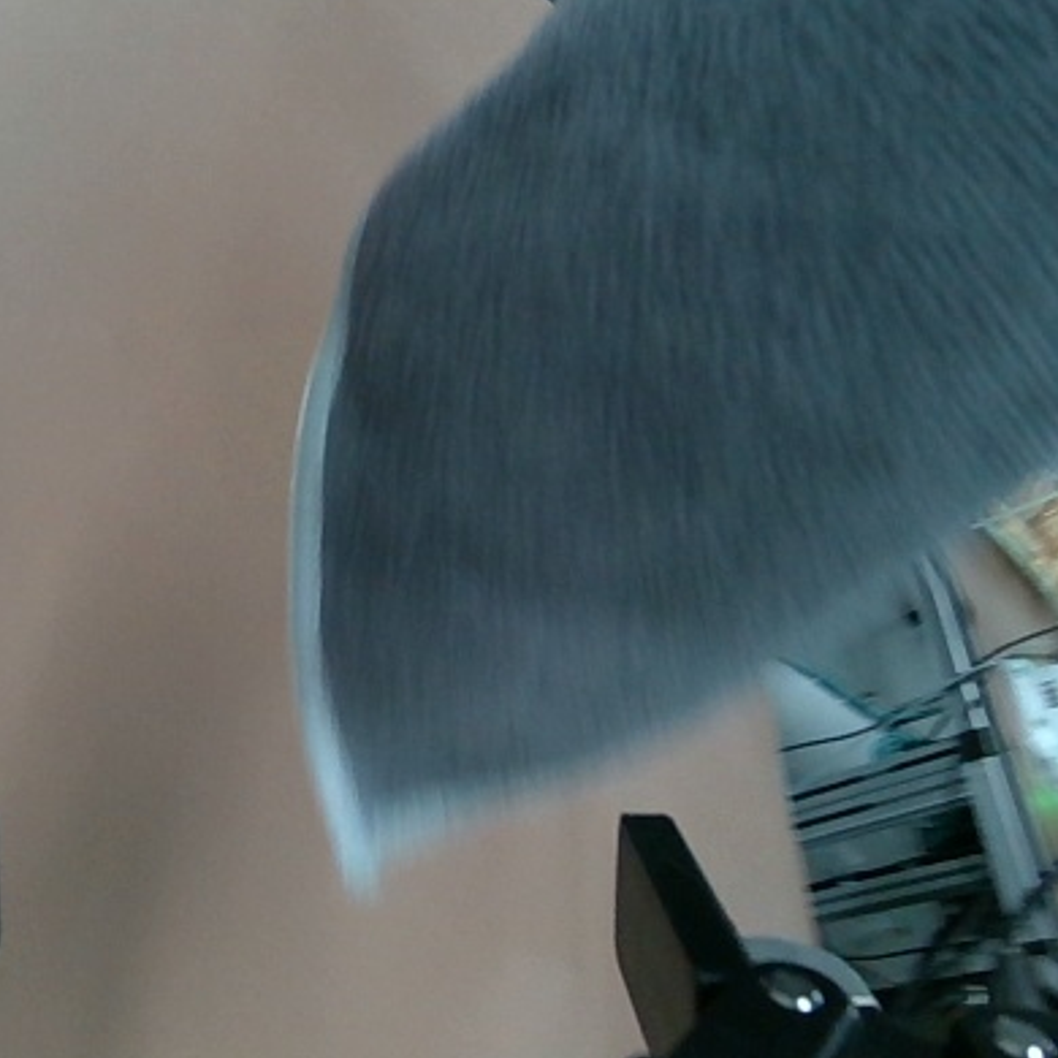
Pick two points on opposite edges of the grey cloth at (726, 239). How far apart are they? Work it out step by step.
Actual size ~ 11.4 cm
Endpoints: (557, 8), (944, 535)
Apparent size = sqrt((944 - 557)**2 + (535 - 8)**2) = 654 px
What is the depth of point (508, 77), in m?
0.199
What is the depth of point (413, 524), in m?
0.207
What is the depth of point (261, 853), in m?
0.508
